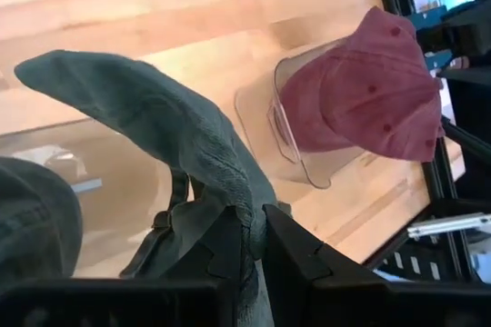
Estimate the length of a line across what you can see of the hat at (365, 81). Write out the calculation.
Actual size ~ 18.3 cm
Edges: (293, 75), (438, 87)
Apparent size = sqrt((438 - 293)**2 + (87 - 75)**2) = 145 px
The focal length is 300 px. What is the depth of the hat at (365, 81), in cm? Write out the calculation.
Depth = focal length * actual size / apparent size = 300 * 18.3 / 145 = 37.9 cm
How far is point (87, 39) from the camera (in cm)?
34.1
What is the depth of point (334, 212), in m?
0.554
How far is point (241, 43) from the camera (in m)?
0.451
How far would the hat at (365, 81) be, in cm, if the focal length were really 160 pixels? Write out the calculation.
Depth = focal length * actual size / apparent size = 160 * 18.3 / 145 = 20.2 cm
